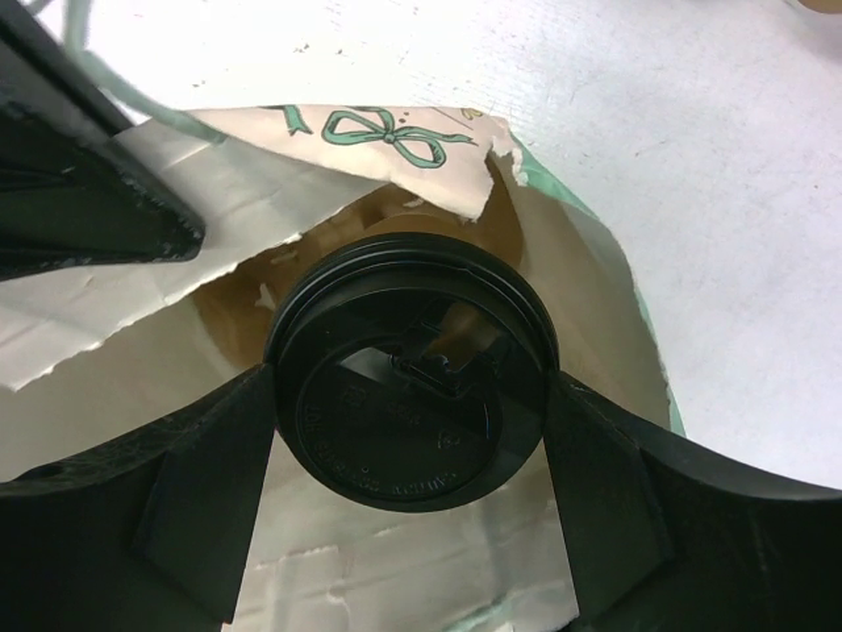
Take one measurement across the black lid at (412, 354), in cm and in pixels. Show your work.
True size: about 8.4 cm
Endpoints: (377, 505), (440, 236)
Apparent size = sqrt((440 - 377)^2 + (505 - 236)^2) = 276 px
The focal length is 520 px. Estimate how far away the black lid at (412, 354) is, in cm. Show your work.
Distance from the camera = focal length * true size / apparent size = 520 * 8.4 / 276 = 15.8 cm
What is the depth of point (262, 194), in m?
0.12
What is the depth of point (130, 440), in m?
0.09
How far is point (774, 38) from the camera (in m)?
0.32
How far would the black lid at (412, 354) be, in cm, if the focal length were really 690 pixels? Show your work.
Distance from the camera = focal length * true size / apparent size = 690 * 8.4 / 276 = 21.0 cm
